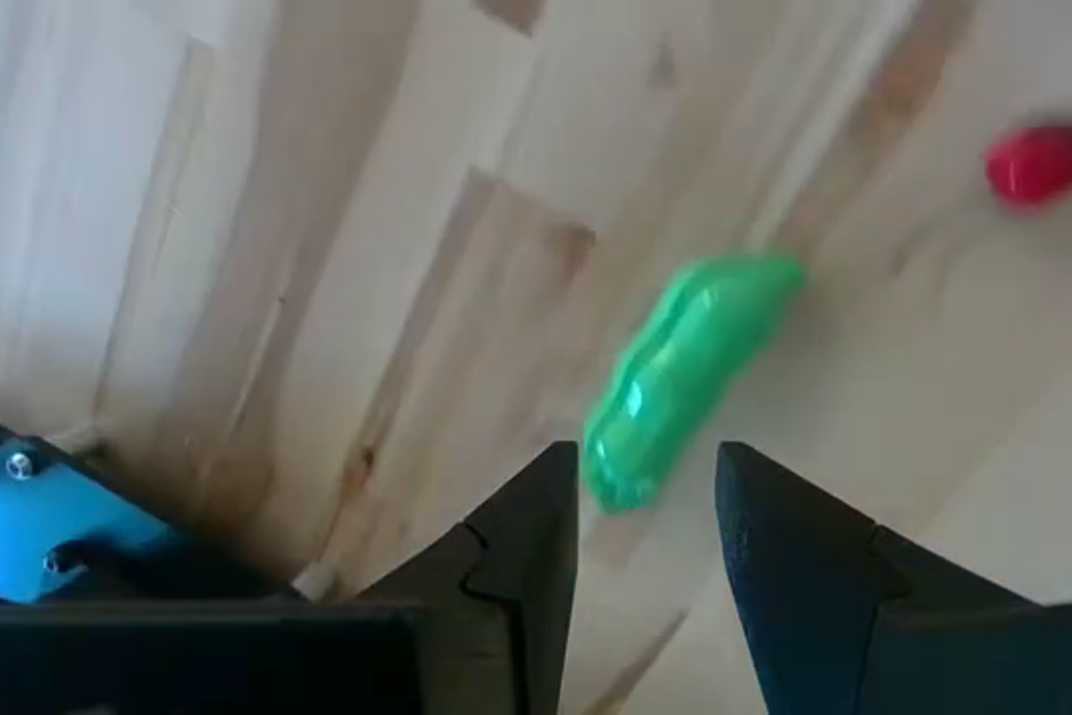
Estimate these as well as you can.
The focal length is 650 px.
Before I go further, how long is the green pod at (717, 314)?
1) 4.0 centimeters 2) 8.4 centimeters
2
Find the distance between the red cherry at (1039, 159) and the camera.
1) 36.3 centimeters 2) 10.4 centimeters 3) 24.0 centimeters 4) 15.8 centimeters
4
If you measured straight from the red cherry at (1039, 159) to the green pod at (717, 314) with a ruler, what would you get?
1) 16.0 centimeters 2) 8.8 centimeters 3) 53.3 centimeters 4) 29.2 centimeters
2
The green pod at (717, 314) is how far from the camera?
1) 16.8 centimeters 2) 10.2 centimeters 3) 27.9 centimeters 4) 46.1 centimeters
1
What's the minimum gripper opening that fits around the green pod at (717, 314)?
1) 2.8 centimeters 2) 5.3 centimeters
1
